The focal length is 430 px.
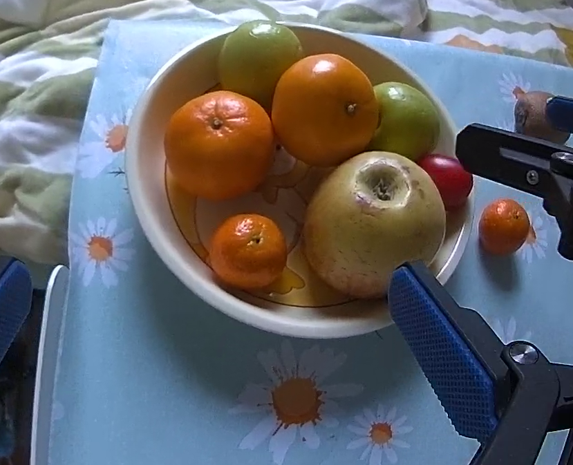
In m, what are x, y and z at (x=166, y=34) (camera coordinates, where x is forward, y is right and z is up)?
(0.286, -0.088, 0.148)

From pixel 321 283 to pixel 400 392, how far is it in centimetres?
7.9

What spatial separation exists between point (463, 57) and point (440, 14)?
418 millimetres

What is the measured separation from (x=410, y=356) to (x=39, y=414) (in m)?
0.19

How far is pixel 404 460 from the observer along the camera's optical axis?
20.7cm

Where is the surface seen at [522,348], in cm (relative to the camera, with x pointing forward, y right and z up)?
(7.9, 5.1, -2.7)

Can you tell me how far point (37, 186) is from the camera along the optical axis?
1.278 feet

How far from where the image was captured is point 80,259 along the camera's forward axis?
8.12 inches

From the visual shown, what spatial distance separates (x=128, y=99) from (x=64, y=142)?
20.4 cm

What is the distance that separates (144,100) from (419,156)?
15.9 cm

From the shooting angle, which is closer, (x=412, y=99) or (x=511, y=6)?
(x=412, y=99)

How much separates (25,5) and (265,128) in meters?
0.52

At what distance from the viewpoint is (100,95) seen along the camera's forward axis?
251 millimetres

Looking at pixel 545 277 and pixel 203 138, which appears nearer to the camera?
pixel 203 138

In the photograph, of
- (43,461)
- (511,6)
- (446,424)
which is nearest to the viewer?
(43,461)

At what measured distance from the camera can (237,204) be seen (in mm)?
236

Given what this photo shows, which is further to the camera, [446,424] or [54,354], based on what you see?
[446,424]

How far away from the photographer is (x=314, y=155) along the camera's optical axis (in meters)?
0.21

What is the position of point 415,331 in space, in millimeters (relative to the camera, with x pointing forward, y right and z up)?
(103, 33, -26)

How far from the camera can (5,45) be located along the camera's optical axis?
1.511ft

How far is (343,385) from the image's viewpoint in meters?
0.22

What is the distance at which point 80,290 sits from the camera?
203 mm

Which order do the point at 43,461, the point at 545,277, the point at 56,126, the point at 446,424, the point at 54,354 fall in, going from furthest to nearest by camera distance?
the point at 56,126
the point at 545,277
the point at 446,424
the point at 54,354
the point at 43,461
